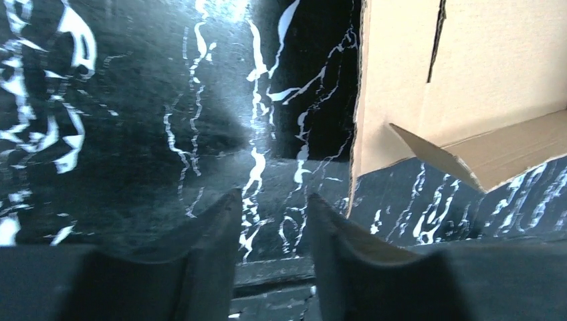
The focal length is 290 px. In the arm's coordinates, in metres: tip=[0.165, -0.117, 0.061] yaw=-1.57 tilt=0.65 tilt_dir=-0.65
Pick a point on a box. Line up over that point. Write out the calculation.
Box: at (461, 105)
Going straight down, the gripper lands at: (244, 166)
Gap right in the picture ≈ 0.189 m
Gap up in the picture ≈ 0.029 m
Picture right, in the arm's axes = (cos(yaw), sin(yaw)) = (cos(-1.57), sin(-1.57)) = (0.001, -1.000)
Picture up, in the arm's axes = (-sin(yaw), cos(yaw)) = (1.000, 0.001)
Move = gap right × picture right + gap up × picture up = 0.189 × (0.001, -1.000) + 0.029 × (1.000, 0.001) = (0.029, -0.189) m
New position = tip + move = (0.165, -0.117) + (0.029, -0.189) = (0.194, -0.306) m
Distance to move = √(0.029² + (-0.189)²) = 0.191 m
Lined up already (within 0.02 m)? 0.191 ≥ 0.02, so no
